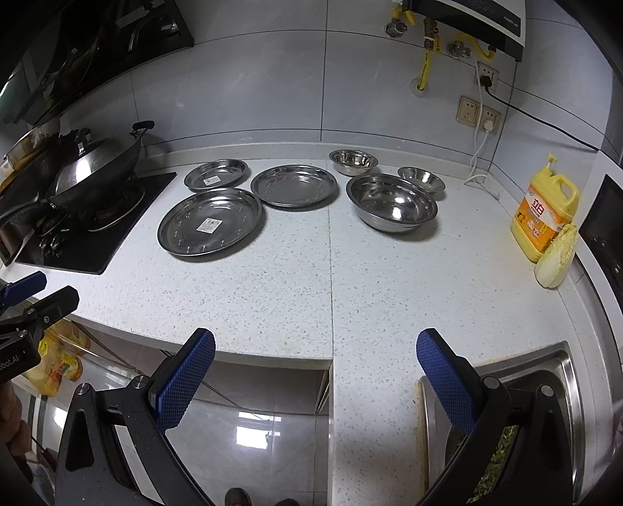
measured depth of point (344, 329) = 0.30 meters
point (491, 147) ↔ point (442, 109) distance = 0.24 meters
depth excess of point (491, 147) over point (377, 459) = 0.39 meters
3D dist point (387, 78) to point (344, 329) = 0.62 meters
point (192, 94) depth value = 0.50 meters
